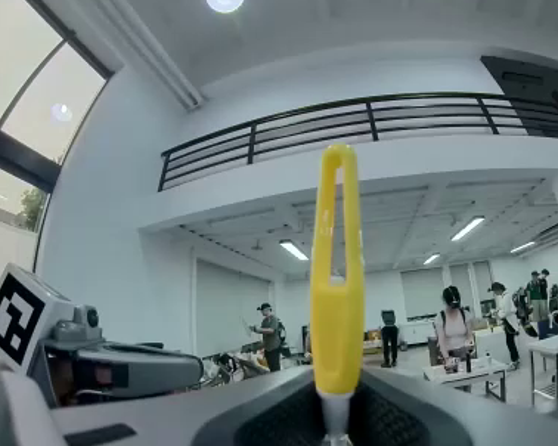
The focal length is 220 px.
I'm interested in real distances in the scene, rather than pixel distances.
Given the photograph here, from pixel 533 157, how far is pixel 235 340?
19.600ft

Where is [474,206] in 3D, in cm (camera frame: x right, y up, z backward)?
(314.1, 40.2, -277.5)

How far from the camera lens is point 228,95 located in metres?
3.800

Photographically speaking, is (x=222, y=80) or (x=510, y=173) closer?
(x=510, y=173)

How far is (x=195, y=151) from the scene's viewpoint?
335.0 centimetres

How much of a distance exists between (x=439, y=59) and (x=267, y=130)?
2951 millimetres

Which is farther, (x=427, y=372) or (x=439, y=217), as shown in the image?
(x=439, y=217)

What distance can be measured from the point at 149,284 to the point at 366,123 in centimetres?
358.4

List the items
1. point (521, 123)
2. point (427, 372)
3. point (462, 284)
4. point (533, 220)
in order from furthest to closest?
point (462, 284) → point (533, 220) → point (521, 123) → point (427, 372)

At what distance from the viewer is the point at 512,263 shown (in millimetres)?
3708

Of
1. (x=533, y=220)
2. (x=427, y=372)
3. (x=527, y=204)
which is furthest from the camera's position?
(x=533, y=220)

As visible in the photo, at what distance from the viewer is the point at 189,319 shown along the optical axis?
3601mm

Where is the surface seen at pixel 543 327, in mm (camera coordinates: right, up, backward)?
(3741, -1418, -1522)

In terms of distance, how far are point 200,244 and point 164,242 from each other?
0.761 m

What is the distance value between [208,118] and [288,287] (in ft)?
13.545

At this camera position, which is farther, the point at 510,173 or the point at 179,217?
the point at 179,217

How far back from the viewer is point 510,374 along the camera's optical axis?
1.753m

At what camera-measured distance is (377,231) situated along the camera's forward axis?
3.838 meters

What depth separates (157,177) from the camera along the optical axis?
11.571 ft

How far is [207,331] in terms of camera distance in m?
3.957

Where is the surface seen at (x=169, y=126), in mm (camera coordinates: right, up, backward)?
(-1938, 1666, -3818)

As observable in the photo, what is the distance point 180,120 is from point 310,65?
8.057 ft

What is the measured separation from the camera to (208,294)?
4.274 meters
